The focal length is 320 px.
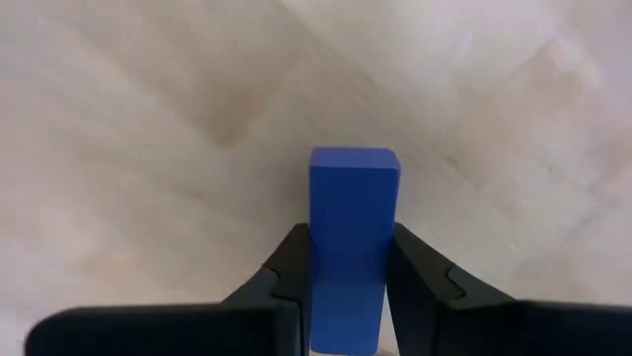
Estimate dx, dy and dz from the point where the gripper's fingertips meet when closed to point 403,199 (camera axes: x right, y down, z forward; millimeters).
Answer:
(20, -12, 4)

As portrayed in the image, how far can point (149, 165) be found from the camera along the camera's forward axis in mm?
115

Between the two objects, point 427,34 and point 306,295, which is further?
point 427,34

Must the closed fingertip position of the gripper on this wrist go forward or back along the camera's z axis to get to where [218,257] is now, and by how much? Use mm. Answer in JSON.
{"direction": "forward", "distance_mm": 22}

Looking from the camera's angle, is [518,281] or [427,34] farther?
[518,281]

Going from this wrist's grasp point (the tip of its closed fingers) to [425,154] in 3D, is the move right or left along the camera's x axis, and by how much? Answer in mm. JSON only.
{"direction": "right", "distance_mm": 25}

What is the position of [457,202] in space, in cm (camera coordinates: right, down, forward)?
(5.0, 0.8, 11.3)

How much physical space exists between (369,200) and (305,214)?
38 millimetres

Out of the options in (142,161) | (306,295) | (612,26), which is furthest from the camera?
(142,161)

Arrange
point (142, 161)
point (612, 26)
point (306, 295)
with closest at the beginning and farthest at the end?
point (306, 295) < point (612, 26) < point (142, 161)

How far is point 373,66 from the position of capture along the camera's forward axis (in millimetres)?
95

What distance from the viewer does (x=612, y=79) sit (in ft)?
0.30

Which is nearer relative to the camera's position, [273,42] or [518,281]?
[273,42]

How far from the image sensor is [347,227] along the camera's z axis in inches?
3.57

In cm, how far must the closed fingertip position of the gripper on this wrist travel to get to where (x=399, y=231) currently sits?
2.0

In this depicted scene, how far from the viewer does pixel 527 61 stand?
0.09m

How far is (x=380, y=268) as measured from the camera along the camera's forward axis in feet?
0.31

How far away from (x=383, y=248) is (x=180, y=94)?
0.08 metres

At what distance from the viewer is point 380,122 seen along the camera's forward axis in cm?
10.2

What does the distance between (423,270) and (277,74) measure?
6.9 centimetres

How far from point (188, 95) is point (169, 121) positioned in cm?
1.2

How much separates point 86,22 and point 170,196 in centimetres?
6.0

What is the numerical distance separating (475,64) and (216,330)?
96mm

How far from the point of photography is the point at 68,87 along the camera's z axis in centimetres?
10.4

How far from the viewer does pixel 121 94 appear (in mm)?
104

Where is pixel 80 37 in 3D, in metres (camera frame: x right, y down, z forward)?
(-0.072, -0.044, 0.097)

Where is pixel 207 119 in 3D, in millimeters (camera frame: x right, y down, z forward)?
(-36, -20, 106)
